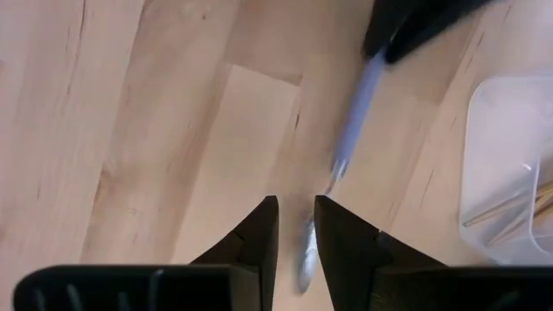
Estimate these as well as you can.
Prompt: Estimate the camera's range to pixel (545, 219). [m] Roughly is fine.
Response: 0.21 metres

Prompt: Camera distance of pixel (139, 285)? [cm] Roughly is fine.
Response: 3 centimetres

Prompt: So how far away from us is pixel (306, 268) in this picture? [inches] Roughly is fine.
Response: 7 inches

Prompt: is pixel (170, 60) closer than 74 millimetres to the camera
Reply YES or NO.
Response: NO

